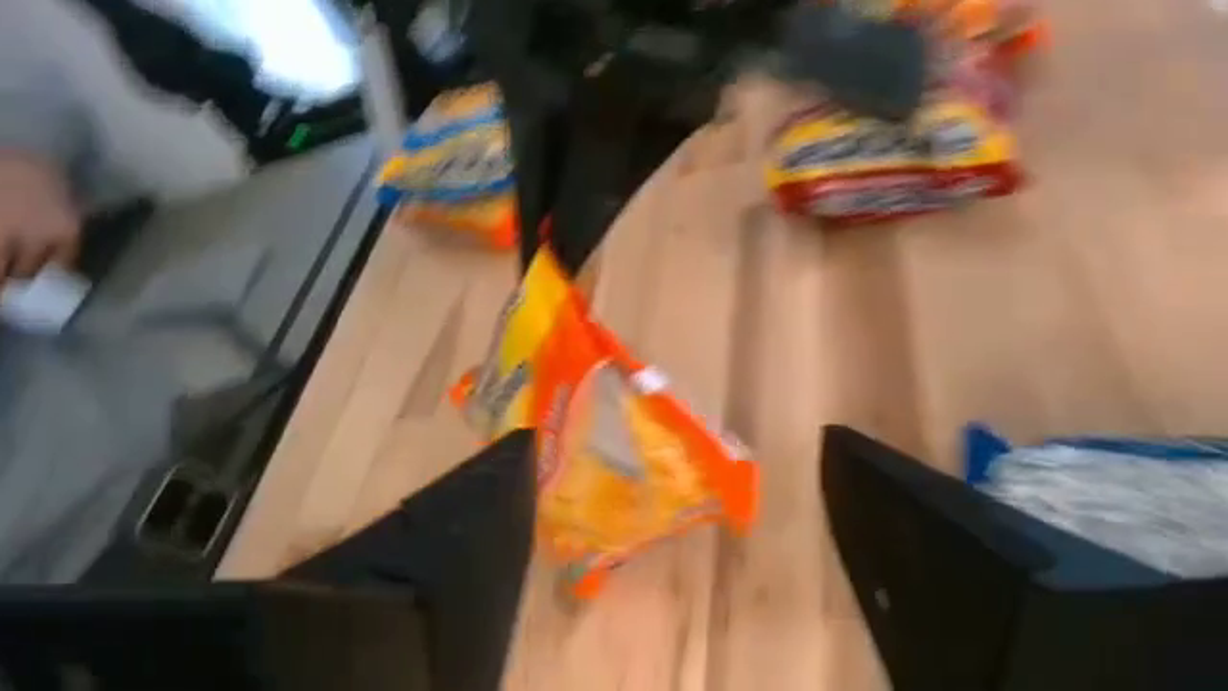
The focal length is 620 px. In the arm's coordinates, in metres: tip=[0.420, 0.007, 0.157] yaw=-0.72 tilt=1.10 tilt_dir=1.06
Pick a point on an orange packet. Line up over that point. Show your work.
Orange packet: pixel (605, 452)
Going straight down, the gripper lands at: (828, 663)
Offset right in the picture: about -0.043 m
Offset up in the picture: about 0.042 m
Picture right, in the arm's axes = (cos(yaw), sin(yaw)) = (cos(-0.72), sin(-0.72)) = (0.752, -0.659)
Picture up, in the arm's axes = (-sin(yaw), cos(yaw)) = (0.659, 0.752)
Move = offset right * picture right + offset up * picture up = -0.043 * (0.752, -0.659) + 0.042 * (0.659, 0.752) = (-0.005, 0.060) m
Target = tip + move = (0.420, 0.007) + (-0.005, 0.060) = (0.415, 0.067) m
Length of the move = sqrt((-0.005)^2 + 0.060^2) = 0.060 m
Lined up already (within 0.02 m)? 0.060 >= 0.02, so no
